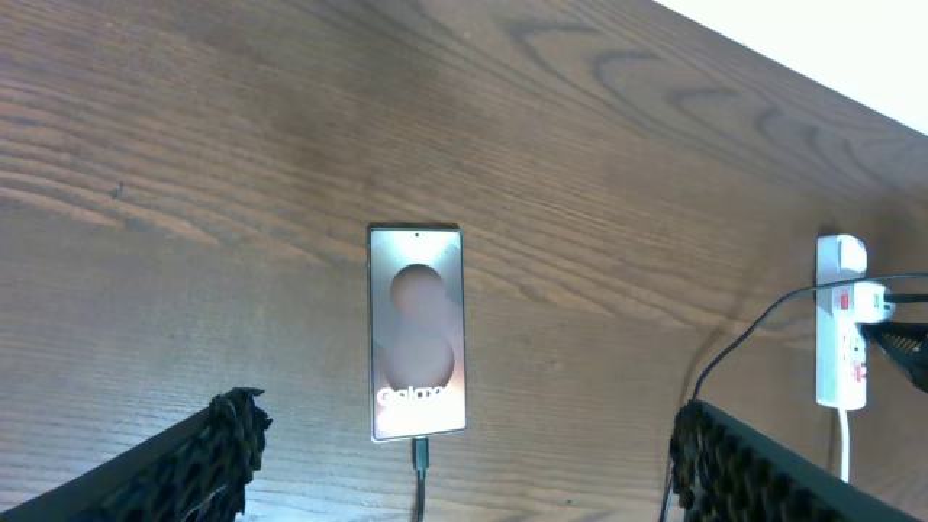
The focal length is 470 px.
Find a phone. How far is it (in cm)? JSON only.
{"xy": [413, 251], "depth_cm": 37.6}
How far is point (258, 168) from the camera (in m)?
0.35
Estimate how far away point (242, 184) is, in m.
0.34
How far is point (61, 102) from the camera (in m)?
0.30
